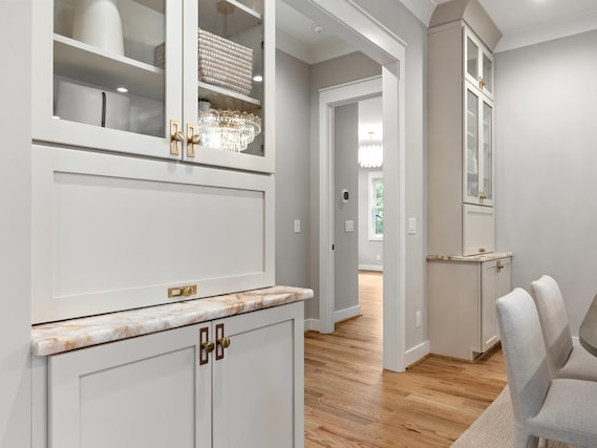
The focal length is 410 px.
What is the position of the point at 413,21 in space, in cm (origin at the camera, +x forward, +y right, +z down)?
(325, 92, -161)

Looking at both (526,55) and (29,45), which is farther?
(526,55)

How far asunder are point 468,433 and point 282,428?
1161mm

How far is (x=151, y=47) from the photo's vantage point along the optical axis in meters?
1.30

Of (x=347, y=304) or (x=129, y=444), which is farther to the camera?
(x=347, y=304)

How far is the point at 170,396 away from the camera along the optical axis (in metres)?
1.16

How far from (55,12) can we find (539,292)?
80.1 inches

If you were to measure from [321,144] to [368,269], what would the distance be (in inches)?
250

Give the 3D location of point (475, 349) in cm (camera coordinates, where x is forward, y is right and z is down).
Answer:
(319, 138, 98)

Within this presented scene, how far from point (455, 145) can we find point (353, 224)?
1682mm

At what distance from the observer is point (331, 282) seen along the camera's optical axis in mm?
4199

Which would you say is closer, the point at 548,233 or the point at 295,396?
the point at 295,396

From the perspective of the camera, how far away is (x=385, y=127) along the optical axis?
10.3 ft

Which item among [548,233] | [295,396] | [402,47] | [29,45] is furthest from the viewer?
[548,233]

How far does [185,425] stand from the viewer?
119cm

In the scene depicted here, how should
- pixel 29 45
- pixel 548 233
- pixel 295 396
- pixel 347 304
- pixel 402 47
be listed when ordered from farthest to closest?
pixel 347 304 > pixel 548 233 > pixel 402 47 > pixel 295 396 > pixel 29 45

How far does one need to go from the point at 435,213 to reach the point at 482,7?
5.73 ft

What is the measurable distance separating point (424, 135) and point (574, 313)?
2061 millimetres

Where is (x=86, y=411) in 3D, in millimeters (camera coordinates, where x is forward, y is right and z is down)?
(989, -506, 448)

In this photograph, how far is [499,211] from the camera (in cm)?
394

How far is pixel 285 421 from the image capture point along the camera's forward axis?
4.99 feet

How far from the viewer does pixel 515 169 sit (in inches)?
152

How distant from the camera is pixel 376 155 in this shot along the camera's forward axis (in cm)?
837
